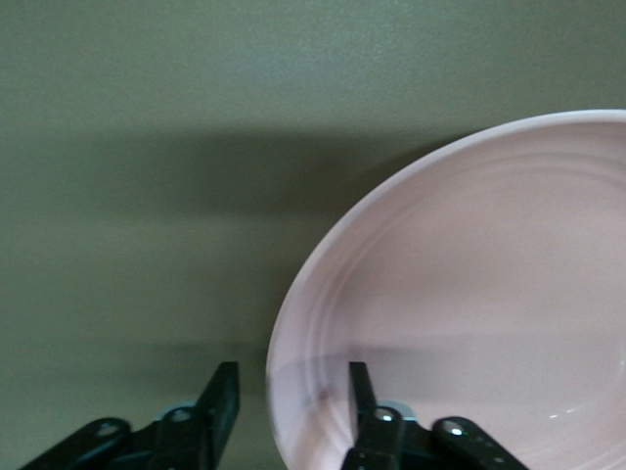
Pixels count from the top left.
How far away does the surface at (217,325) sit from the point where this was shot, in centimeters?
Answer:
15.5 centimeters
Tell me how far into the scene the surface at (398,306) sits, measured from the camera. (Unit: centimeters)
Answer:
14.8 centimeters
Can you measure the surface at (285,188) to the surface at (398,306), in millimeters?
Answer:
63 millimeters
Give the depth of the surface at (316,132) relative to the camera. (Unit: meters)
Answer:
0.129 meters
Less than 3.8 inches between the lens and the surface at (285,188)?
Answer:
no
